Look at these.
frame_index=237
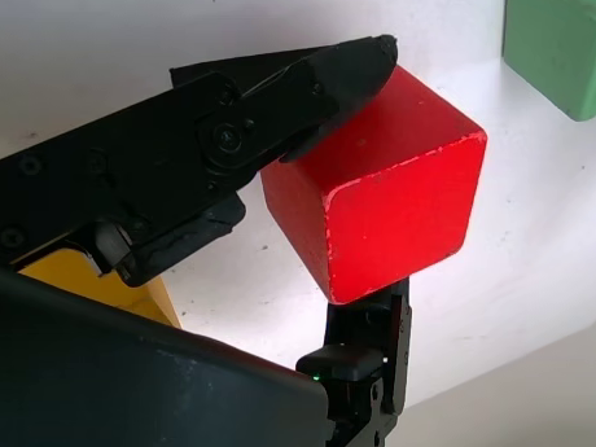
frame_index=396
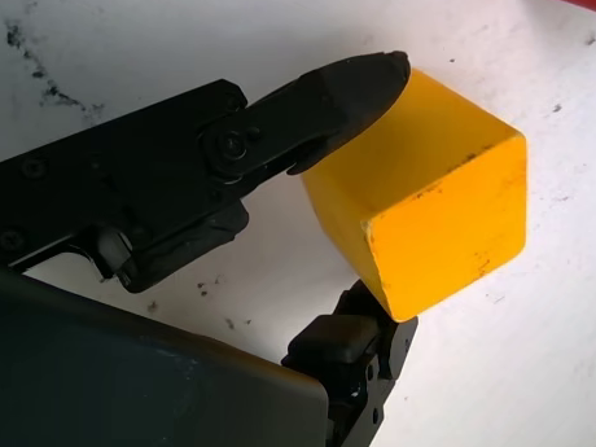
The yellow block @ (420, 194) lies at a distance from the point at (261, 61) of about 5.9 cm.
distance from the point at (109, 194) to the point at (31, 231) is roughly 1.2 cm
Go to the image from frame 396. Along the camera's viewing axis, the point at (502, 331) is 30.0 cm out.
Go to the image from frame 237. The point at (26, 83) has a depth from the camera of 14.5 cm.
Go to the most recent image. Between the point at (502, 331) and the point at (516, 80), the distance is 16.6 cm.
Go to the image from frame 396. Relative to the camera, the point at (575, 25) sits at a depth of 18.3 cm.
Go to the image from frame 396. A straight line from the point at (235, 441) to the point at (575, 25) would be 18.3 cm long.
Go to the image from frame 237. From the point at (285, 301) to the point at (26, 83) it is 20.2 cm.
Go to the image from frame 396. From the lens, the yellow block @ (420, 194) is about 12.9 cm away.
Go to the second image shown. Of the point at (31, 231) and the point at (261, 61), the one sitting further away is the point at (261, 61).
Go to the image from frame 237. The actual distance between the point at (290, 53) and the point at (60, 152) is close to 11.5 cm.
